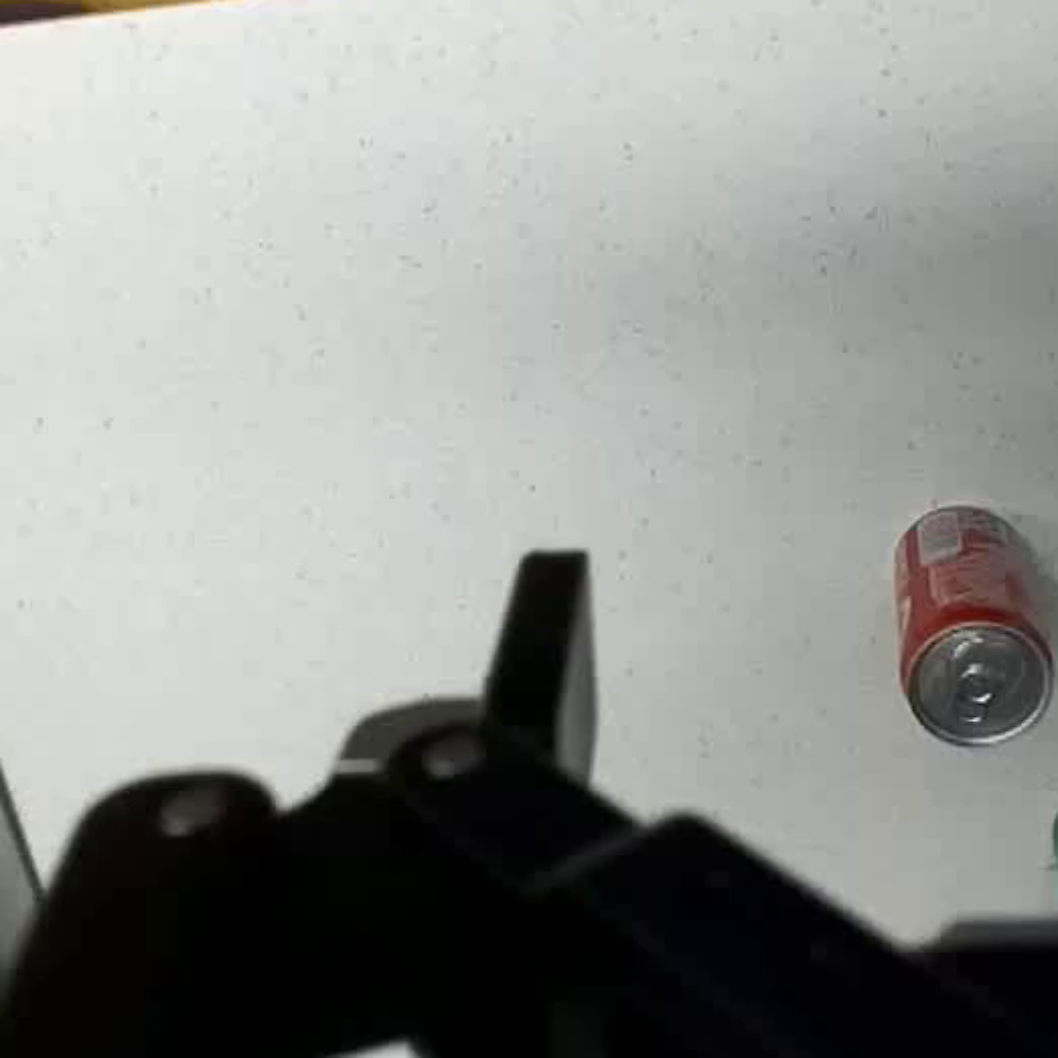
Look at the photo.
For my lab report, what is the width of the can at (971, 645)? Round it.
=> Approximately 5cm
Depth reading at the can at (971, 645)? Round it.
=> Approximately 55cm
